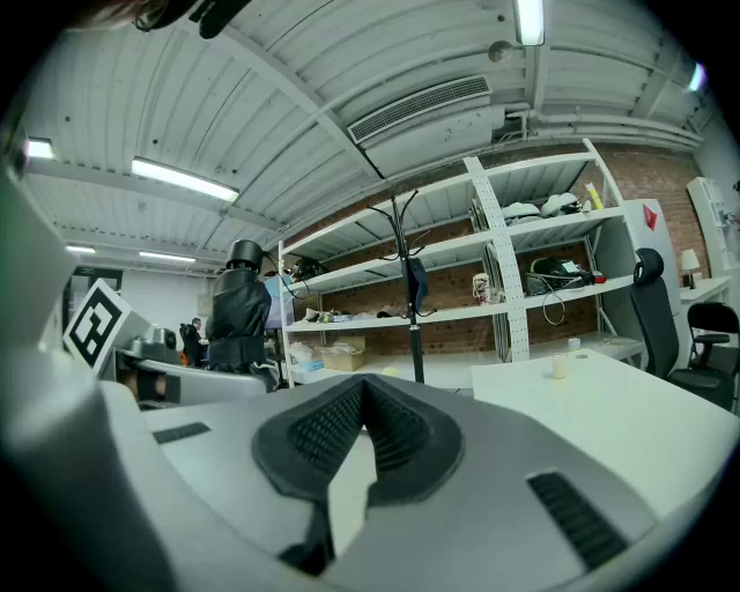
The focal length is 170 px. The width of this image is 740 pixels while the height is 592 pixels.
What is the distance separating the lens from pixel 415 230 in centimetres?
170.1

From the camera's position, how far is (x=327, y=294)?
2299 millimetres

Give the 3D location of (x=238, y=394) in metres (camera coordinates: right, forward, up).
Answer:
(-0.091, 0.095, -0.072)

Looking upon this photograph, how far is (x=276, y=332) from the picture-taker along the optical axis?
7.920 feet

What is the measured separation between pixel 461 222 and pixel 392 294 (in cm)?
100.9

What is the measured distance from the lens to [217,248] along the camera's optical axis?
3328 millimetres

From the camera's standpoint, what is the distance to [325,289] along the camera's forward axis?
2.13 meters

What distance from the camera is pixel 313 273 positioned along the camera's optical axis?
156.5cm

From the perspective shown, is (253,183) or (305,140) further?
(253,183)

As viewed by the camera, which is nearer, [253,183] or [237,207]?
[253,183]

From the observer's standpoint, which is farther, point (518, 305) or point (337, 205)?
point (337, 205)

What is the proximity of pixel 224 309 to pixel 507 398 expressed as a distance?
2.337 ft

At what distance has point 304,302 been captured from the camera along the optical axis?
2.52 meters

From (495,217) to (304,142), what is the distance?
6.291ft

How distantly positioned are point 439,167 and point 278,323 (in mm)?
2651

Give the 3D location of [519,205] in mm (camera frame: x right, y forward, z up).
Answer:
(938, 819, 542)

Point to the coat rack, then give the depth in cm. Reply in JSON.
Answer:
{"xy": [413, 311], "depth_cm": 87.3}

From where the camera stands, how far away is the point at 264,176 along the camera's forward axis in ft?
5.79
